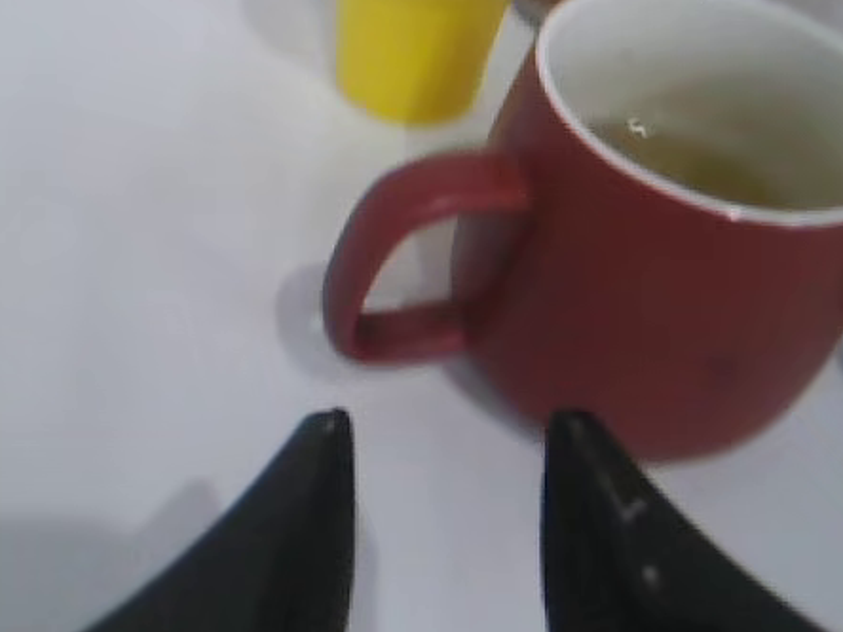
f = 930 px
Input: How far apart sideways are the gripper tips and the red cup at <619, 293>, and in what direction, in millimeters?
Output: 32 mm to the right
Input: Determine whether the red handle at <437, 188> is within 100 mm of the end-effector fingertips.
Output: Yes
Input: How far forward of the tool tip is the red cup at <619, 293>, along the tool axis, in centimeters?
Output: 5.6 cm
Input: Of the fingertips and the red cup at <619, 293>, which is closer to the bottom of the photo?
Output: The fingertips
